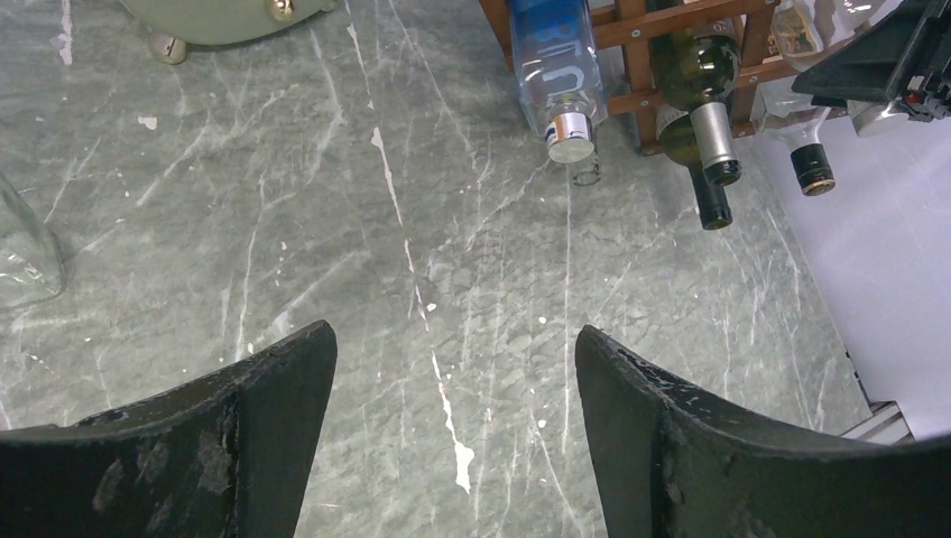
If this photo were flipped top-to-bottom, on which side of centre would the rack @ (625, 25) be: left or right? right
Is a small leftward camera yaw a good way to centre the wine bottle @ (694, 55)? no
